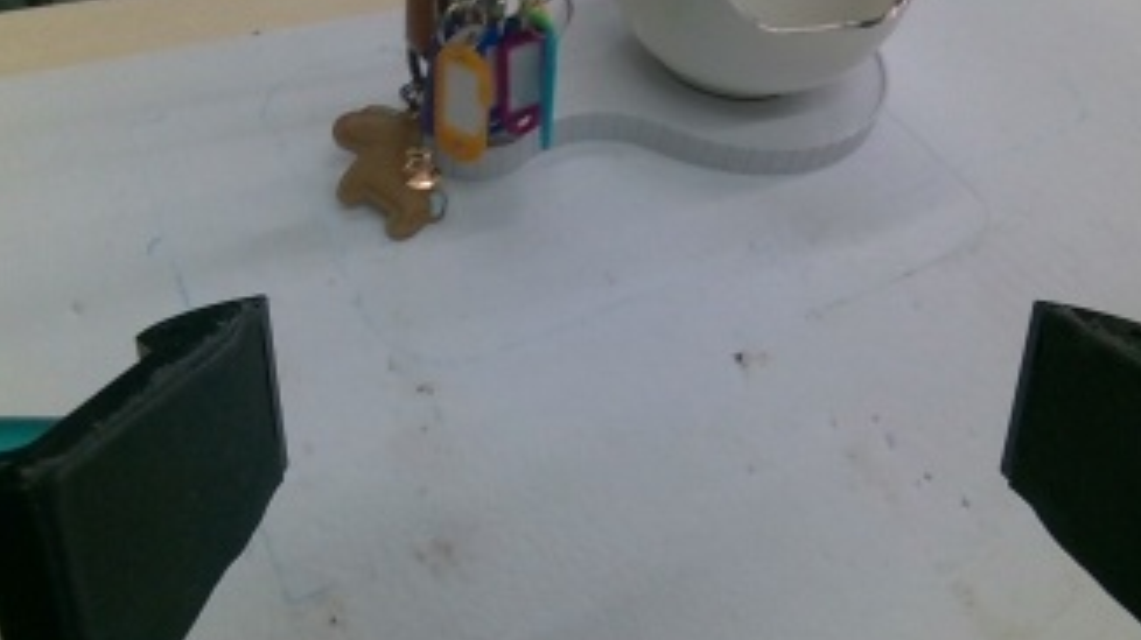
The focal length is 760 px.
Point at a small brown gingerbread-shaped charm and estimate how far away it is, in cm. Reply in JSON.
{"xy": [390, 180], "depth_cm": 29.8}
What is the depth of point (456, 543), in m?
0.224
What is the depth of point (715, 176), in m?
0.340
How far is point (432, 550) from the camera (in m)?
0.222
